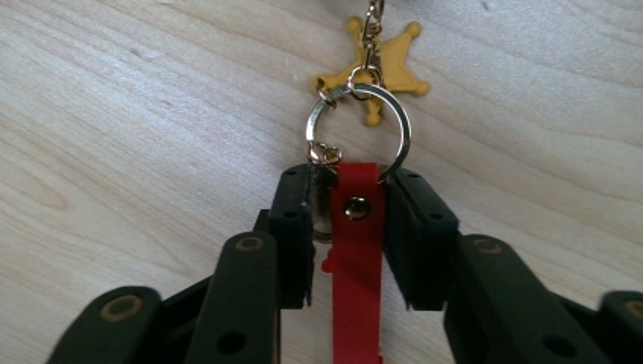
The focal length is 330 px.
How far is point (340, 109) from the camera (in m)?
0.10
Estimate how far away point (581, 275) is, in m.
0.12
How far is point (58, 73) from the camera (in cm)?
10.0
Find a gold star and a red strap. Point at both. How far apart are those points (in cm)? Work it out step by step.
Gold star: pixel (401, 81), depth ≈ 9.5 cm
Red strap: pixel (358, 234), depth ≈ 9.1 cm
Difference across the image ≈ 4.5 cm
Depth difference = 9.5 − 9.1 = 0.4 cm
Straight-line distance = √(difference across the image² + depth difference²) = √(4.5² + 0.4²) = 4.5 cm
